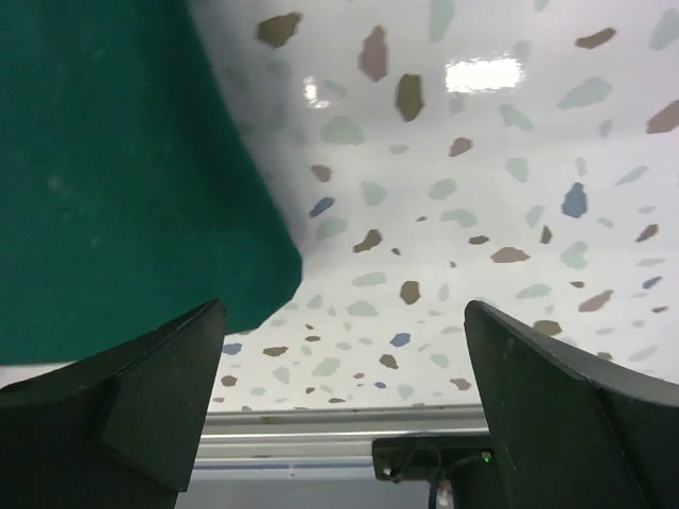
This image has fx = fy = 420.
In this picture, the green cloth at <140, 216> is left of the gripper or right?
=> left
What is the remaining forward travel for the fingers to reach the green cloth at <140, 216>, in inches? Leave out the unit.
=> 2.6
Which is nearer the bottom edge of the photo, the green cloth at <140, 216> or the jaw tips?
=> the jaw tips
